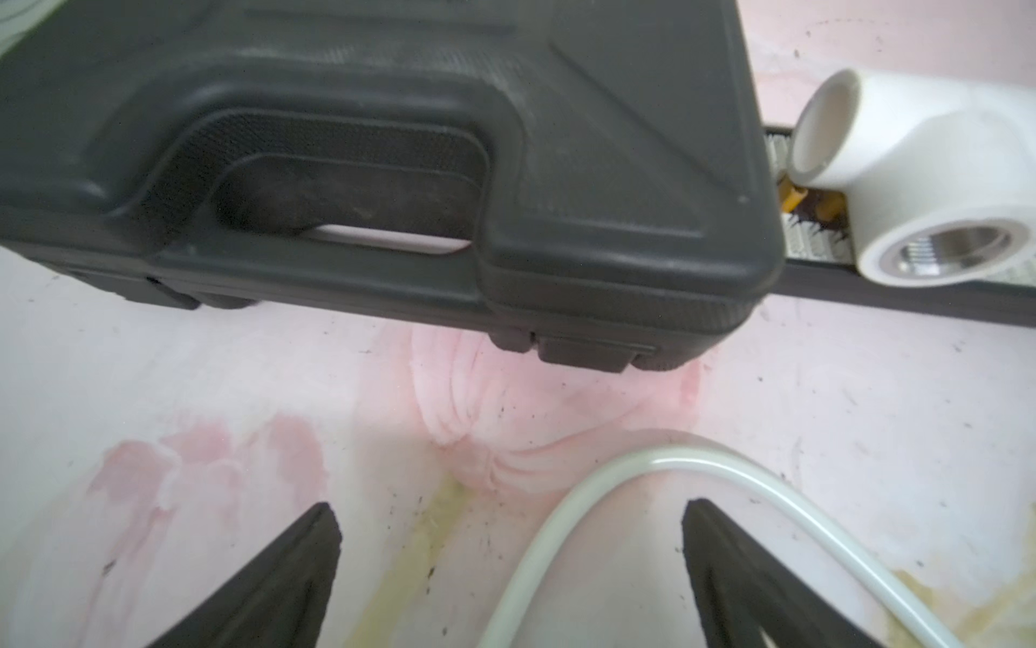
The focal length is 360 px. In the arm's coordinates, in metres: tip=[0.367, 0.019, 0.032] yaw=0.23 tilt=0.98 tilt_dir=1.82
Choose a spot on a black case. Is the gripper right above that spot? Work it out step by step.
Black case: at (393, 139)
Where the gripper would land: (512, 523)
Offset right in the picture ≈ -0.032 m
Offset up in the picture ≈ 0.090 m
Picture right, in the arm's axes = (cos(yaw), sin(yaw)) = (cos(0.23), sin(0.23)) = (0.974, 0.228)
Picture up, in the arm's axes = (-sin(yaw), cos(yaw)) = (-0.228, 0.974)
Move = offset right × picture right + offset up × picture up = -0.032 × (0.974, 0.228) + 0.090 × (-0.228, 0.974) = (-0.052, 0.080) m
New position = tip + move = (0.367, 0.019) + (-0.052, 0.080) = (0.315, 0.099) m
Distance to move = √((-0.052)² + 0.080²) = 0.095 m
Lined up (within 0.02 m)? 0.095 ≥ 0.02, so no
